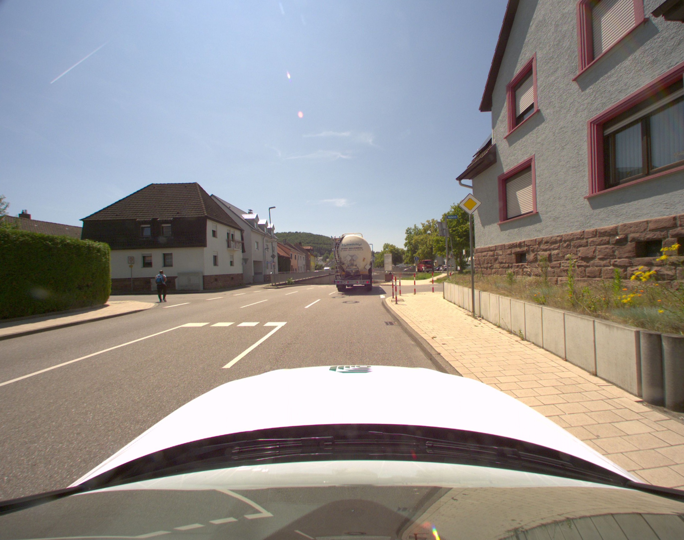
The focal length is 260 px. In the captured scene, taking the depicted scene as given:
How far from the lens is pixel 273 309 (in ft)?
33.3

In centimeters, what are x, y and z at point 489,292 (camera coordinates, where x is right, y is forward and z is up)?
(335, 601, -55)

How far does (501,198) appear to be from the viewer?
931 centimetres

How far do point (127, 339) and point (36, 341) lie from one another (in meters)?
2.11

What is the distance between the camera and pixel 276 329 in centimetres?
660

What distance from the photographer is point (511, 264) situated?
8808mm

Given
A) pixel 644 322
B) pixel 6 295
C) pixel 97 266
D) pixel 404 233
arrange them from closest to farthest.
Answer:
pixel 644 322
pixel 6 295
pixel 97 266
pixel 404 233

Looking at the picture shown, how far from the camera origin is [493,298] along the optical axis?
5795mm

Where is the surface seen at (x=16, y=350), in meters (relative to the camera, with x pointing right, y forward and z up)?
(-6.74, 5.22, -1.65)

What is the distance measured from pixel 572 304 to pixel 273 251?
47.1m

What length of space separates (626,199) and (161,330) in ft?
36.2

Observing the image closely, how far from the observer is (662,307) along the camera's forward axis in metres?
2.97

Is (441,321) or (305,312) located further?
(305,312)

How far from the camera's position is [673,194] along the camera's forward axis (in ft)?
14.5

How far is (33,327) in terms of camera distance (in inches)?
273

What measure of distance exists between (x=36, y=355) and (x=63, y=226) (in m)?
39.8

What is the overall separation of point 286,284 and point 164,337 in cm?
2621

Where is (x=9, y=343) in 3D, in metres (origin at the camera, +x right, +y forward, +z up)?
(-7.62, 5.79, -1.67)

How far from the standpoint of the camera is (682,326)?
259 centimetres

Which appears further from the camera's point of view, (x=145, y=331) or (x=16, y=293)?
(x=16, y=293)

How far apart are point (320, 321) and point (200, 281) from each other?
20103 mm

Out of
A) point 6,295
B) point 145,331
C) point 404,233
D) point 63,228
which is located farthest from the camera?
point 404,233

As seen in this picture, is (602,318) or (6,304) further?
(6,304)
